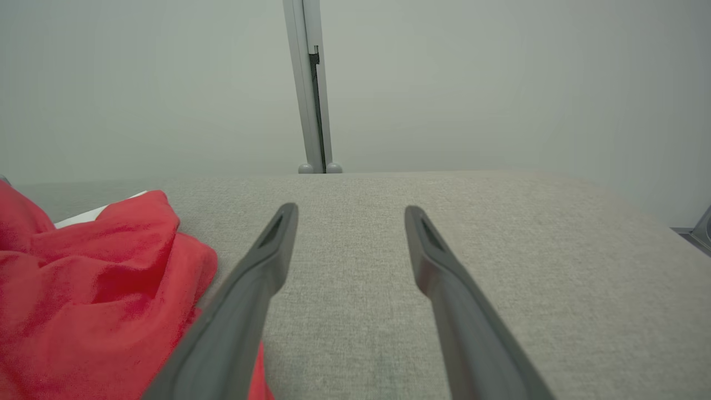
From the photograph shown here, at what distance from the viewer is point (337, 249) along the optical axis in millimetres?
232

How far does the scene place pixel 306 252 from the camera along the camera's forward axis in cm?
23.0

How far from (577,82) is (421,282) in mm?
667

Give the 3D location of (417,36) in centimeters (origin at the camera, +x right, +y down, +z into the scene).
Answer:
(12.0, -30.4, 50.6)

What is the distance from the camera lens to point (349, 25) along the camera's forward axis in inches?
19.86

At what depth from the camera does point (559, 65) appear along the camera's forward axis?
51.4cm

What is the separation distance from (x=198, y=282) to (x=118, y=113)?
2.210 ft

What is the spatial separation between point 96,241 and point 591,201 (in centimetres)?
46.0

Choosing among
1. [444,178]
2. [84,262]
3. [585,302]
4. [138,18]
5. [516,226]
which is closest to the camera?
[84,262]

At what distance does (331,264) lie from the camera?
21.8cm

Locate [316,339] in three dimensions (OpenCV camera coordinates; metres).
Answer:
(-0.023, 0.088, 0.166)

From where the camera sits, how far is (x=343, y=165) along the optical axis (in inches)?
26.25

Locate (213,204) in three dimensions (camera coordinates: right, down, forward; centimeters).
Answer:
(-16.1, 0.7, 30.8)

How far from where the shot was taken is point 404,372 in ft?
0.49

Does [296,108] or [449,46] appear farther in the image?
[296,108]

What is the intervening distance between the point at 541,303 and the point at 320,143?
1.806ft

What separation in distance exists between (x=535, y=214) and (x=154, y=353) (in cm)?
32.5

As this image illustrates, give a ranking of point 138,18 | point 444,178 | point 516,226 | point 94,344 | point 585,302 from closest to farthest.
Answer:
point 94,344 → point 585,302 → point 516,226 → point 444,178 → point 138,18

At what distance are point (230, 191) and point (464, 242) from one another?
272mm

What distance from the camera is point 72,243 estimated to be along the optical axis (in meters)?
0.19

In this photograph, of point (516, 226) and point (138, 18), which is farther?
point (138, 18)

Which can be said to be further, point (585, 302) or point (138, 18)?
point (138, 18)

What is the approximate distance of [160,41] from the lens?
53.4 centimetres
